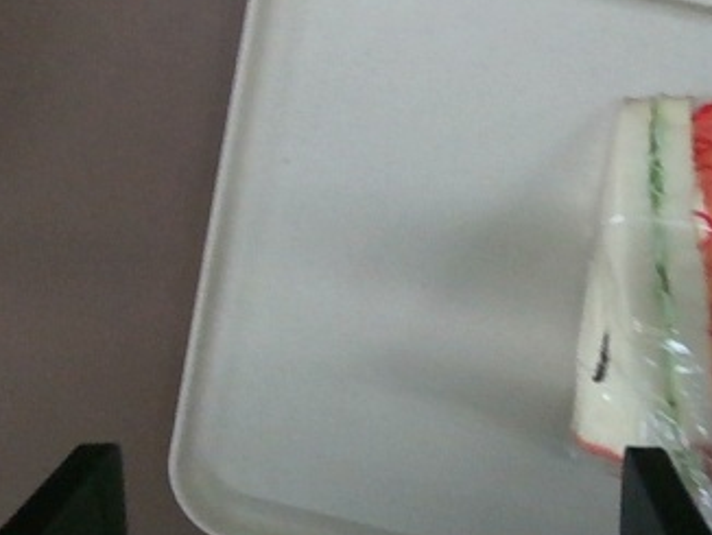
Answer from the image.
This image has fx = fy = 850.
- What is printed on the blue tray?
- The tray is white and looks plain.
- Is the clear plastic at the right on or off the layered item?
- It is still on, wrapped around the item.
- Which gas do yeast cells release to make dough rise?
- Carbon dioxide
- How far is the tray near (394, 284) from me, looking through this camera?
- 349 millimeters.
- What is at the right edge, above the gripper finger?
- What looks like a wrapped sandwich
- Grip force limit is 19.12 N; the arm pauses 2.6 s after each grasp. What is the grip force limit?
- 19.12 N
